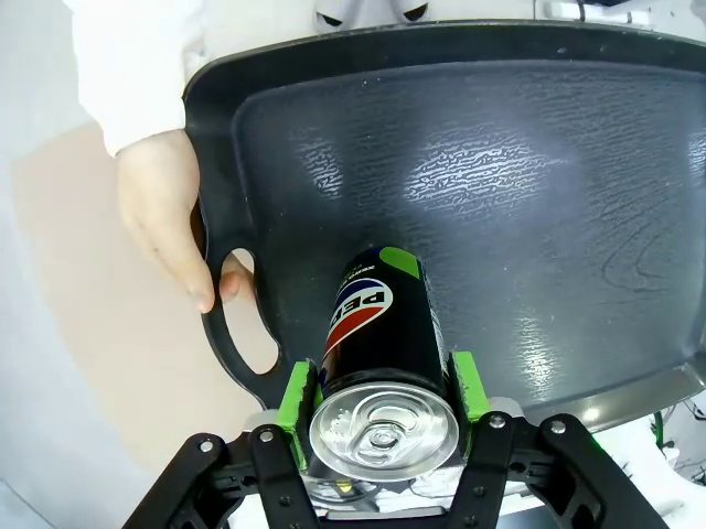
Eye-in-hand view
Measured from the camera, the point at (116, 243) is 436 mm away.
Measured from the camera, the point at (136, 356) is 503 mm away.
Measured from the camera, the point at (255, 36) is 349 mm away.
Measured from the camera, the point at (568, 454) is 82 mm away.
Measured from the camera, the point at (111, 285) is 460 mm away.
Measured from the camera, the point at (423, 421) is 119 mm away.
